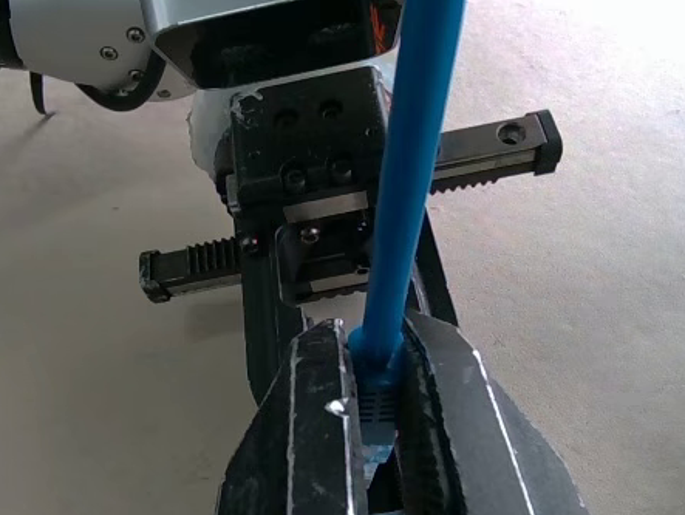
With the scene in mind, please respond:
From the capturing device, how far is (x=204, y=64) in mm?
102

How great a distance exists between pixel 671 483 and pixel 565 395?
30 millimetres

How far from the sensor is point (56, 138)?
0.808 feet

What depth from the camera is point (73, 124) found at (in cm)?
25.1

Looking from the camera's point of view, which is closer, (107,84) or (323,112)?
(323,112)

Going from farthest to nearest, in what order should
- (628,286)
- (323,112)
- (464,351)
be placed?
1. (628,286)
2. (323,112)
3. (464,351)

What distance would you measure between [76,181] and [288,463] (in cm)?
19.7

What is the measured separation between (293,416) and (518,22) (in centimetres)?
23.8

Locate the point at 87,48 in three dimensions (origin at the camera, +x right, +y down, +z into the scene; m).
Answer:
(-0.072, -0.059, 0.168)

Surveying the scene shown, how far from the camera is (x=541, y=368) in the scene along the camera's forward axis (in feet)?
0.541

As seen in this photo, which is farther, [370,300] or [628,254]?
[628,254]

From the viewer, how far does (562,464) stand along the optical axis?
2.57 inches

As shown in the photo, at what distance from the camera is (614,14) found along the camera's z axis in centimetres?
25.5

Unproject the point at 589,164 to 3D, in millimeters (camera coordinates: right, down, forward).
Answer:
(82, -31, 208)

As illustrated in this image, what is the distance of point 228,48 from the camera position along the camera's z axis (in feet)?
0.322

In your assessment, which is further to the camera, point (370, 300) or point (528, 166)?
point (528, 166)

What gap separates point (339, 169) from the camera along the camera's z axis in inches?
5.13

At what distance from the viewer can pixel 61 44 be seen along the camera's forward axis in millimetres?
165

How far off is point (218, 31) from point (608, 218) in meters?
0.146

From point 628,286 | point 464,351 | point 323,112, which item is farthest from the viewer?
point 628,286

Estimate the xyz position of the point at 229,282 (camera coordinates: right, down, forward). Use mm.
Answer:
(-29, 6, 157)

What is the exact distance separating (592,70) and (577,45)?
0.016m

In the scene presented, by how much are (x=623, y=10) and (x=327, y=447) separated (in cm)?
25.7
